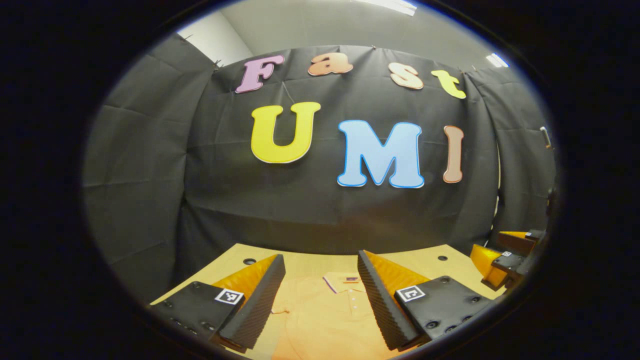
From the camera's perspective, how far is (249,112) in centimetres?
65.0

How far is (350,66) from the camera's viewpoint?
623 millimetres

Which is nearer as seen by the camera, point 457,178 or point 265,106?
point 457,178

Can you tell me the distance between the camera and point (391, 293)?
2.67 inches

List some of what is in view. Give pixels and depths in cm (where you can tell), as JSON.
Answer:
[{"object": "orange polo shirt", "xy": [325, 315]}, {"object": "black cloth wall", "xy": [320, 210], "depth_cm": 62.6}, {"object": "wooden table", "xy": [305, 263], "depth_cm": 54.4}]

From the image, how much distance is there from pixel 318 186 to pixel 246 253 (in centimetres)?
45.0

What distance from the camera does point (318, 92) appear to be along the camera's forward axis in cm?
63.0

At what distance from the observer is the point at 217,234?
657 mm

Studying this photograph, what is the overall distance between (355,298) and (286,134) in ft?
2.351

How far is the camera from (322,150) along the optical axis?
62.5 centimetres

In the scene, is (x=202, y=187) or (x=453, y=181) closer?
(x=453, y=181)

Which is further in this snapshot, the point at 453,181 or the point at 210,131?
the point at 210,131

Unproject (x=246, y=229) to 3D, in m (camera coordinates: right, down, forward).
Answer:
(-0.334, 0.232, 0.646)

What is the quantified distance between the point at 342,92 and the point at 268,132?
0.393 m

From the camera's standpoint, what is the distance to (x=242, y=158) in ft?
2.116

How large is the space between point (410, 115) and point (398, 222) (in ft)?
1.782

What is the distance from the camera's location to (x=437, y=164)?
0.551 meters

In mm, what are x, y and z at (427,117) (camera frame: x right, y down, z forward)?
(496, -349, 557)
